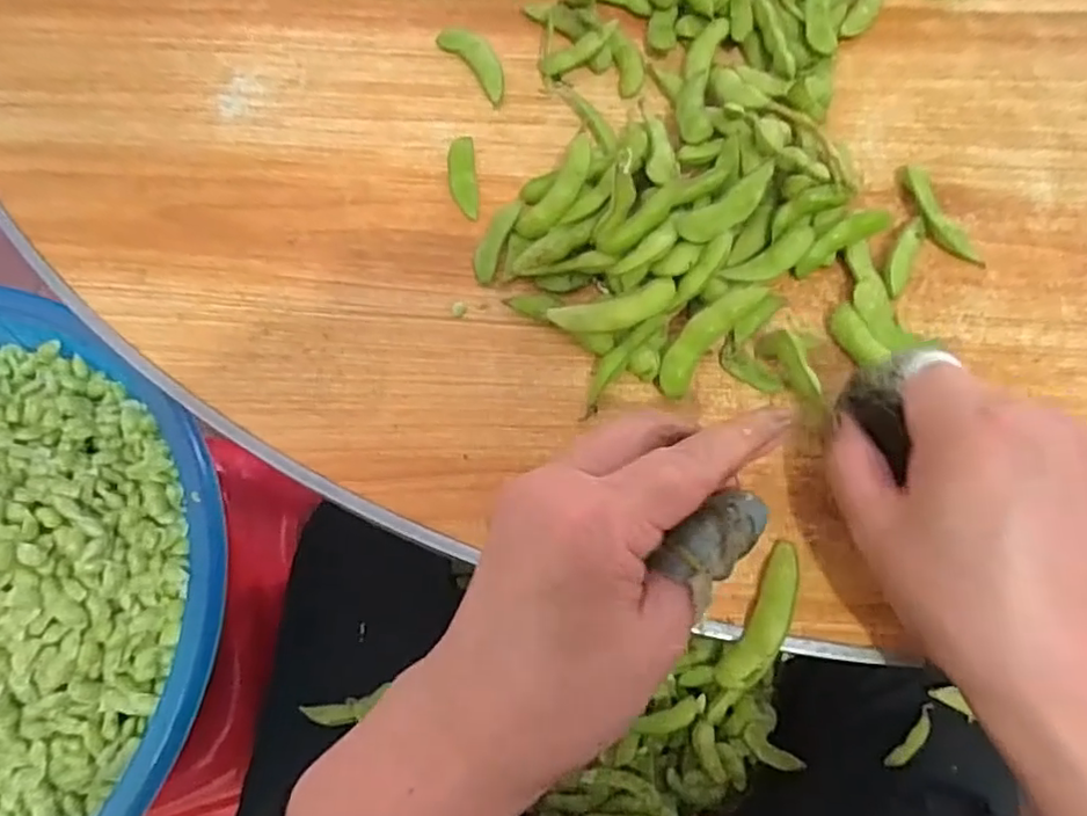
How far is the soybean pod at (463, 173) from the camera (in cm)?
33.5
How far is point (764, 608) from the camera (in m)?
0.259
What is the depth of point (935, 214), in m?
0.319
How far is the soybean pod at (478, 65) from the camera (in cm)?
36.0
